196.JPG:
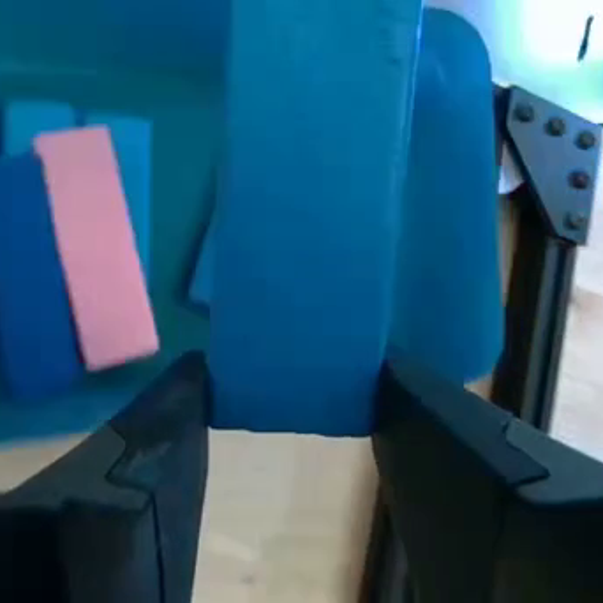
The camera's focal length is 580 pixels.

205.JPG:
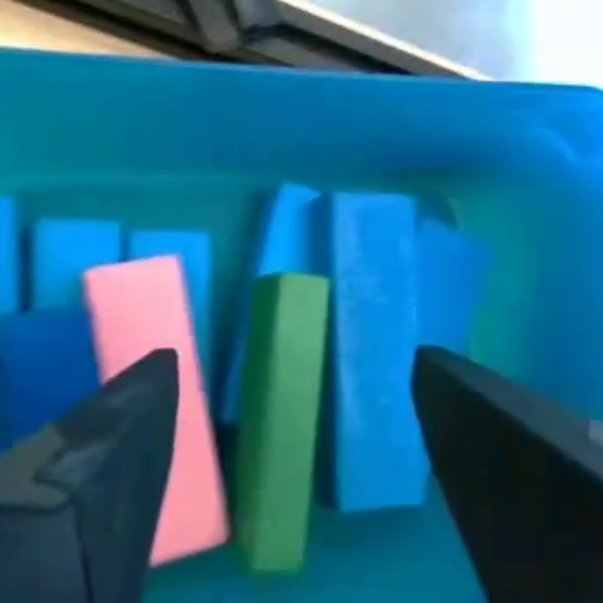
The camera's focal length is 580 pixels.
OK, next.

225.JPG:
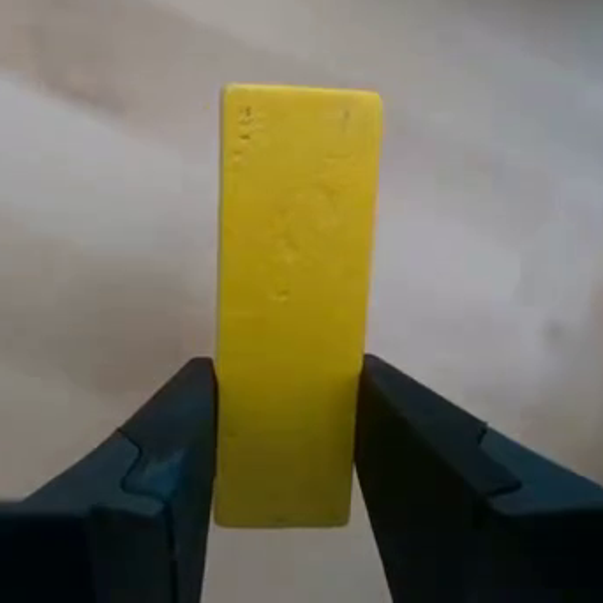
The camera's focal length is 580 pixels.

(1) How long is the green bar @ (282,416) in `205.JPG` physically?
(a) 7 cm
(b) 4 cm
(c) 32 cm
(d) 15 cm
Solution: a
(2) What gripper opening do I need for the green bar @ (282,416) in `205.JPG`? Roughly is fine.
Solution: 2 cm
